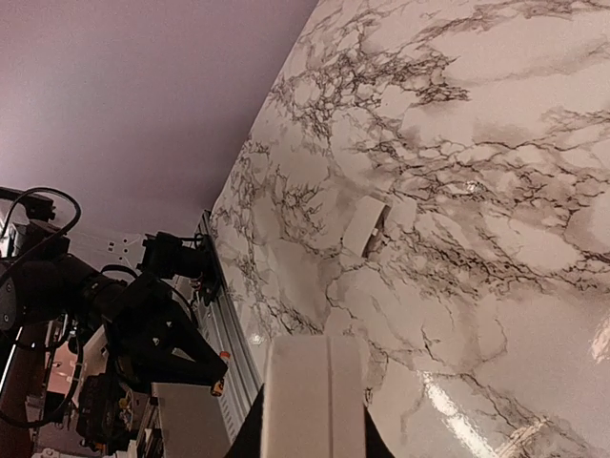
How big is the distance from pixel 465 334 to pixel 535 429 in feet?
0.268

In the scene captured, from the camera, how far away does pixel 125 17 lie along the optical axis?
569mm

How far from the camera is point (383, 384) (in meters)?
0.236

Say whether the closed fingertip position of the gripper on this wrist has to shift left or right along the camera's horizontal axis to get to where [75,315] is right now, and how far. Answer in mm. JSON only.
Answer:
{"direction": "left", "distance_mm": 206}

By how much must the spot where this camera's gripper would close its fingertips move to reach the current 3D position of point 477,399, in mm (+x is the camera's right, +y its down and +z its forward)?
(113, 59, 75)

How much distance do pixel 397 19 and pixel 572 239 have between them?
13.97 inches

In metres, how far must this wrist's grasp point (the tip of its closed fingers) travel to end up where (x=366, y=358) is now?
0.186

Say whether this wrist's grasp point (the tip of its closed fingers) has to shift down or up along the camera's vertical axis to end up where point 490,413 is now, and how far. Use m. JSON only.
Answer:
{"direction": "down", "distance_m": 0.065}

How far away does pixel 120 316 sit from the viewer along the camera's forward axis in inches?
9.00

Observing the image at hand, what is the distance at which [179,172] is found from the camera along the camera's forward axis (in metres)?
0.773

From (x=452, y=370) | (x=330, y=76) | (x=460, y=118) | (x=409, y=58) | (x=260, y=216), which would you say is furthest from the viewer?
(x=260, y=216)

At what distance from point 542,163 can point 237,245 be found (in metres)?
0.492

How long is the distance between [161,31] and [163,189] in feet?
1.268

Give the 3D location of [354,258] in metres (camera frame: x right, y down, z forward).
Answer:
(0.055, 0.030, 0.313)

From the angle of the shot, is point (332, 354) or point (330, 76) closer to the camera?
point (332, 354)

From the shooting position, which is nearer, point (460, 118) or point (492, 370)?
point (492, 370)

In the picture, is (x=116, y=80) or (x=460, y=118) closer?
(x=460, y=118)

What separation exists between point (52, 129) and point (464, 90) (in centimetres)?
82.1

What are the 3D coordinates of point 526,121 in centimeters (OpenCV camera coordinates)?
(16.7, -7.7, 19.1)

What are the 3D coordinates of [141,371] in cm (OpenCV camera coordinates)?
(-13.4, 12.4, 24.2)

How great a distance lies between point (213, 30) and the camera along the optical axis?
657 millimetres

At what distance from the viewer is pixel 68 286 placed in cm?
25.0

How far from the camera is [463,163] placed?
234mm

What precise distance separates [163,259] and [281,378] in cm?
58.5

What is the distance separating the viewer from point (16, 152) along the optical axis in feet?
1.927

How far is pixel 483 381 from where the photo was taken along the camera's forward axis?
170 mm

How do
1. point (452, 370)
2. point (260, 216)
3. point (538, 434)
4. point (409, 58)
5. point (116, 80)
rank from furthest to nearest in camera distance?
point (116, 80) > point (260, 216) > point (409, 58) > point (452, 370) > point (538, 434)
